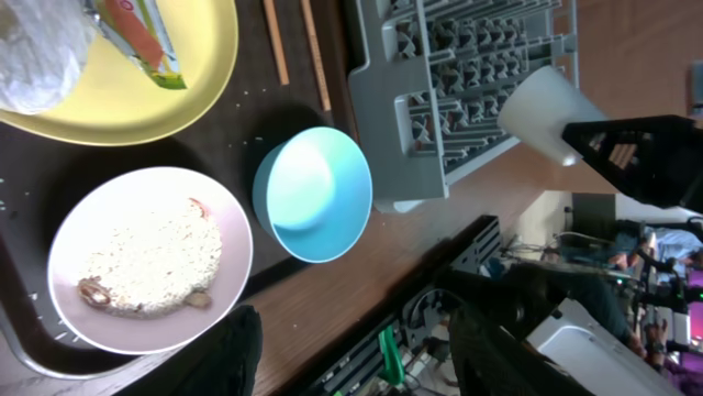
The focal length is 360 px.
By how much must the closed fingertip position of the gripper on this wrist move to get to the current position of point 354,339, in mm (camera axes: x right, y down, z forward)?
(1, 128, 315)

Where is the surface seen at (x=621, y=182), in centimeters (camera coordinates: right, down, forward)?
(22.9, -1.4, 30.3)

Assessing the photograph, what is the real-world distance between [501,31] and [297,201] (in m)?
0.454

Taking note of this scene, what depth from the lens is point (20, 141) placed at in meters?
0.208

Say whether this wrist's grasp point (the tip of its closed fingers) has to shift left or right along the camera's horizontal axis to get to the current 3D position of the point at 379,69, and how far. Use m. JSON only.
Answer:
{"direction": "right", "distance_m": 0.026}

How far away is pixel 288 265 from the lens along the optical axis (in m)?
0.347

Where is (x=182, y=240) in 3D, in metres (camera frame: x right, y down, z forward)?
(-0.128, 0.031, 0.267)

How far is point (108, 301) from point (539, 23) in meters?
0.738

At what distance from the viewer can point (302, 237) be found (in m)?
0.345

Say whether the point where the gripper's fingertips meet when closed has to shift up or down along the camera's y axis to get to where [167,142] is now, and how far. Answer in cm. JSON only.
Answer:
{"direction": "up", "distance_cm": 7.6}

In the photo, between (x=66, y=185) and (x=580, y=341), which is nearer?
(x=66, y=185)

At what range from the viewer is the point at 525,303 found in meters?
0.404

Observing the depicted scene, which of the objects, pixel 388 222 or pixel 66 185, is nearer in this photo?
pixel 66 185

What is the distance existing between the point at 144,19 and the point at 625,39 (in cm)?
83.1

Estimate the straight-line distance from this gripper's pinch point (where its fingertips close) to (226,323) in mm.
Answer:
32

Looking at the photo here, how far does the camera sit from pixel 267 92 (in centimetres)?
31.9

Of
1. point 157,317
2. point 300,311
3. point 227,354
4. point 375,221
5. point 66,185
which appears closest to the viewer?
point 227,354

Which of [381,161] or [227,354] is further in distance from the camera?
[381,161]

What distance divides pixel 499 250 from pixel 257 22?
539mm

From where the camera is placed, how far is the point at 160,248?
10.15 inches

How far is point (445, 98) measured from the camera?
0.492 metres

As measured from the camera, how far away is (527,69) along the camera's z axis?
62.9cm

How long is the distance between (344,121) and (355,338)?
0.246 m

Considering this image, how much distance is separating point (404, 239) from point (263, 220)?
0.231 m

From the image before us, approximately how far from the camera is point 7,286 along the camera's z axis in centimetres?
20.7

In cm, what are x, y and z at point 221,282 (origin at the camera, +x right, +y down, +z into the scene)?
(-10.3, 6.5, 27.6)

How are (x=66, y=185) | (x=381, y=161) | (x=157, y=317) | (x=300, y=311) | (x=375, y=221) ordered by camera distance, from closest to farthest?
(x=66, y=185)
(x=157, y=317)
(x=300, y=311)
(x=381, y=161)
(x=375, y=221)
